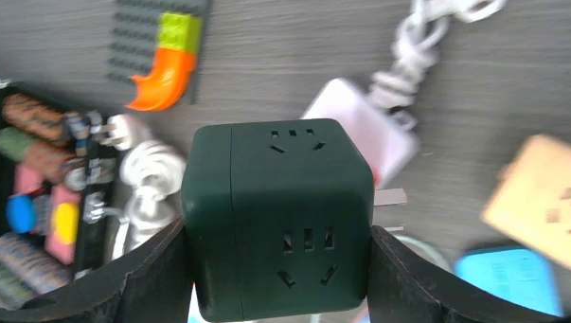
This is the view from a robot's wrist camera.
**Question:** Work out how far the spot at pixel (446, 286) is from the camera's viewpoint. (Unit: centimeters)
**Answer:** Looks like 8.4 centimeters.

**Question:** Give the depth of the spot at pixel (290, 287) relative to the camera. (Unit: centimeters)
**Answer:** About 12.7 centimeters from the camera.

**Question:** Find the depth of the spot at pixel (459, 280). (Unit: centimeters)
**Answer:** Estimated at 8.8 centimeters.

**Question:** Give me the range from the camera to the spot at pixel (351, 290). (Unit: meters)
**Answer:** Around 0.128 meters.

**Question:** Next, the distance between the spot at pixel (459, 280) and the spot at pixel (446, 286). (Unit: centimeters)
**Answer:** About 0.6 centimeters, straight-line.

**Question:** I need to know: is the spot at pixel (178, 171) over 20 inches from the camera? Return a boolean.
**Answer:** false

